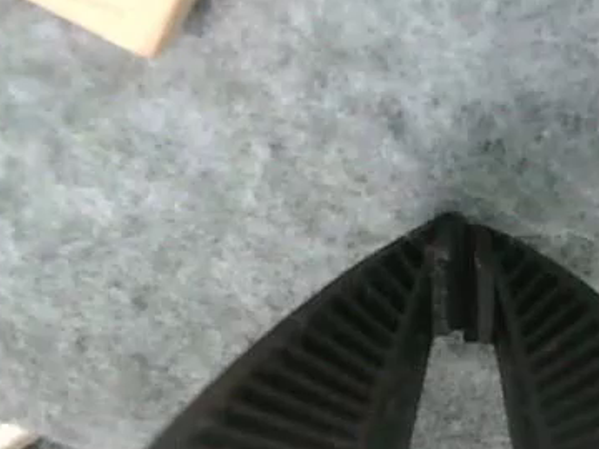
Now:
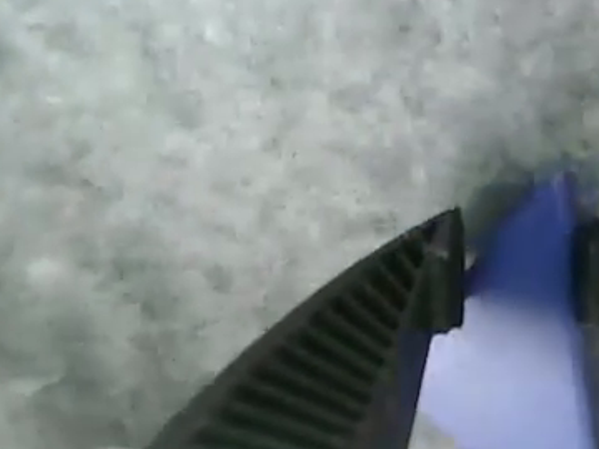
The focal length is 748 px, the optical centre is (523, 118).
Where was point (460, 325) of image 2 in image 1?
moved
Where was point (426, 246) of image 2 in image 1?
on the gripper
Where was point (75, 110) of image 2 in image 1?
out of view
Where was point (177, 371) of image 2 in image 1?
out of view
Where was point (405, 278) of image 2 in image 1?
on the gripper
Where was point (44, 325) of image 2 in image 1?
out of view
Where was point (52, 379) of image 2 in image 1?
out of view
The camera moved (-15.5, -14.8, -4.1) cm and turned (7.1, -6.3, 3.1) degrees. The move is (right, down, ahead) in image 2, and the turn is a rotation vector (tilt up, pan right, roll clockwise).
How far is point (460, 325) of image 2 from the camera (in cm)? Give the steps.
Same point in image 1: it moved, so can't triangulate
Depth by eye ≈ 11.5 cm
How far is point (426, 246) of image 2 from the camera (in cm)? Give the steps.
Same point in image 1: it moves with the camera, so can't triangulate
Depth by eye ≈ 11.0 cm
